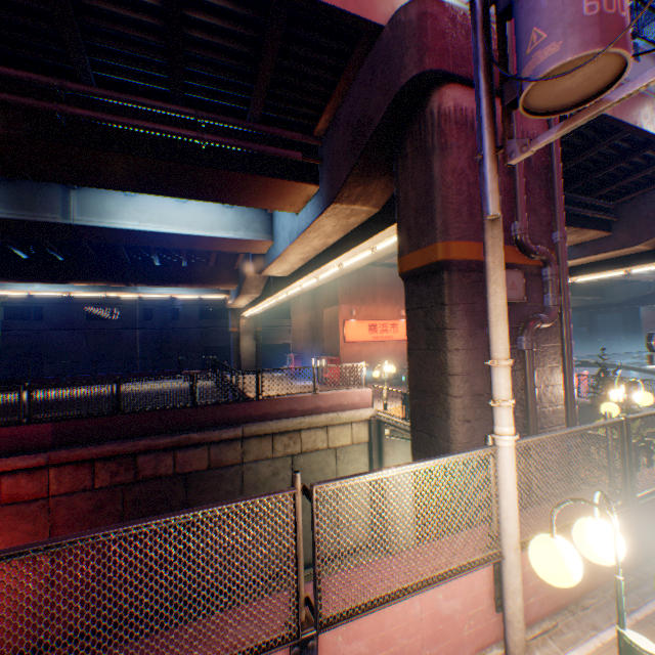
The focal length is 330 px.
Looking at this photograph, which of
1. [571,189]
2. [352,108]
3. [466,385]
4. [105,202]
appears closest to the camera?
[466,385]

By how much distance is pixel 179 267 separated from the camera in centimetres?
2305

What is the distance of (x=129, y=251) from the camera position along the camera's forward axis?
2062cm

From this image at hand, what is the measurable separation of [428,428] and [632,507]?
2997 mm

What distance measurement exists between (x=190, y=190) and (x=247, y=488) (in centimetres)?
1084

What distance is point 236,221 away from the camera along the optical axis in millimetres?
13703

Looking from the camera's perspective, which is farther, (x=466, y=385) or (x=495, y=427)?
(x=466, y=385)

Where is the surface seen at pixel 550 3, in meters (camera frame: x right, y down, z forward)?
(1.81, -2.63, 2.66)

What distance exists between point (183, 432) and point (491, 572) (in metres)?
11.1

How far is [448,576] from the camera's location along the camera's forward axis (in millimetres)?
3193

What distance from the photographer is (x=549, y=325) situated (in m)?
6.53

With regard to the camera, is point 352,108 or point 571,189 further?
point 571,189

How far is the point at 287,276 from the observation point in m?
17.7

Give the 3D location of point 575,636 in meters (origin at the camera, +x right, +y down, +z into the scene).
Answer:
(2.81, 3.49, 3.71)

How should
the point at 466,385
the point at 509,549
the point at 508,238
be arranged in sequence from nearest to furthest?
the point at 509,549 → the point at 466,385 → the point at 508,238

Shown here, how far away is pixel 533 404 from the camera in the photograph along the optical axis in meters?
5.77

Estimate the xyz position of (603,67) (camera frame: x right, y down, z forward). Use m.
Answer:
(2.29, -2.16, 2.71)

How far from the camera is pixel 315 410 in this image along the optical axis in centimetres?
1430

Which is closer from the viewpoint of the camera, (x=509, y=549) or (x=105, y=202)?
(x=509, y=549)

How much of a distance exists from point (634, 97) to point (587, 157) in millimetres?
1939

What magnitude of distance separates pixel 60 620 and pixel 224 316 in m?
36.6

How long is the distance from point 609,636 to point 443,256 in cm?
526

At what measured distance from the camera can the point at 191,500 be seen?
39.6 feet
